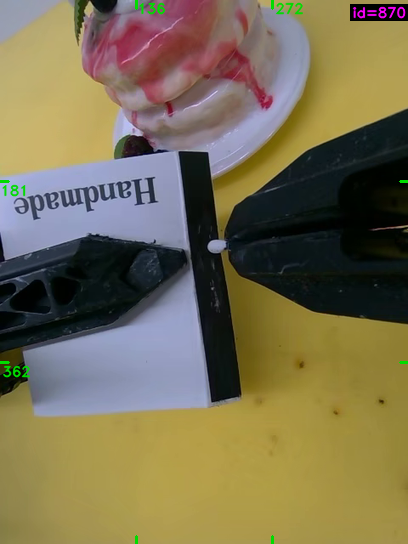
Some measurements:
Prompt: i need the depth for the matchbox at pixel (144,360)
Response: 107 mm

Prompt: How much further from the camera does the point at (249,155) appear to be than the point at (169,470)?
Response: 28 mm

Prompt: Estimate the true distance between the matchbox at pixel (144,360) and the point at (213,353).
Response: 23 mm

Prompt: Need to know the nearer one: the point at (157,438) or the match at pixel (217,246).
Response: The match at pixel (217,246)

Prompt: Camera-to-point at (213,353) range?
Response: 106 mm

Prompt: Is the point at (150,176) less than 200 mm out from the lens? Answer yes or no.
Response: Yes

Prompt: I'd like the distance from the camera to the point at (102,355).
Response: 109 mm

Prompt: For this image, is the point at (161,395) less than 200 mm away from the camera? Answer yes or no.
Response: Yes

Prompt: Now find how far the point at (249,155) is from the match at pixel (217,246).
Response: 74 mm

